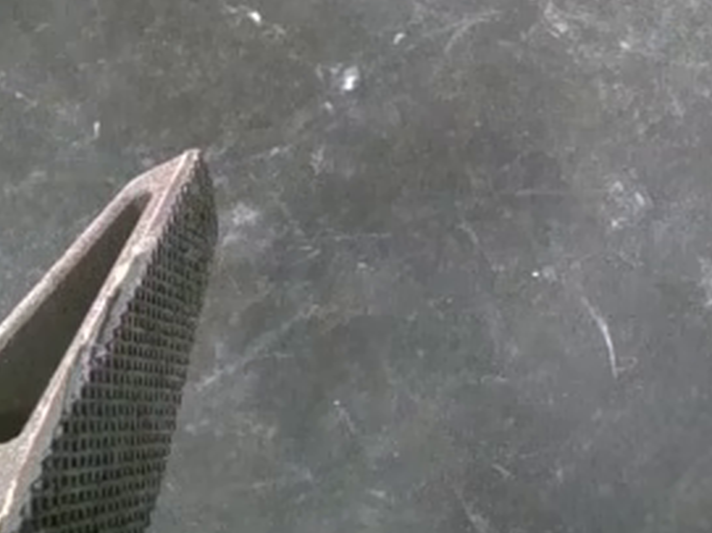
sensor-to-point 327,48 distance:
10.7 inches
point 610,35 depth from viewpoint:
11.0 inches
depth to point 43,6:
10.6 inches
